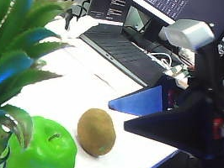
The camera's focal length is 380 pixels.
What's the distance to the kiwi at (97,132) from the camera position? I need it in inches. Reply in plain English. The z-distance from the camera to the kiwi at (97,132) is 21.1 inches.
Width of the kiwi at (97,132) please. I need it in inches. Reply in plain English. The kiwi at (97,132) has a width of 2.3 inches.
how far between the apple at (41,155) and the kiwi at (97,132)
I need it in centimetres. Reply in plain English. The kiwi at (97,132) lies at a distance from the apple at (41,155) of about 16.8 centimetres.
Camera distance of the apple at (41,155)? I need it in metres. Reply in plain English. The camera sees the apple at (41,155) at a depth of 0.381 metres.
